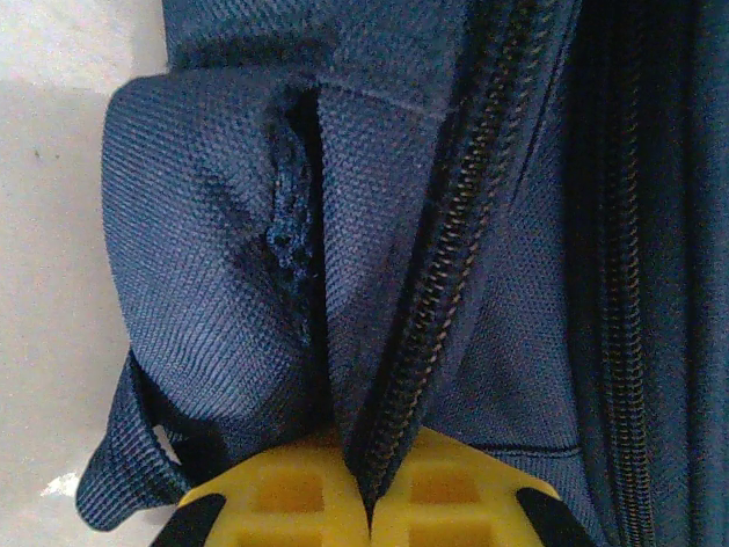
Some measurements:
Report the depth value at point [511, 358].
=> Approx. 9.5 centimetres
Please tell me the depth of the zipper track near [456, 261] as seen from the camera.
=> Approx. 5.9 centimetres
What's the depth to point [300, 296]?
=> Approx. 7.0 centimetres
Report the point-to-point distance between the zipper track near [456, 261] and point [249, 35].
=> Approx. 4.2 centimetres
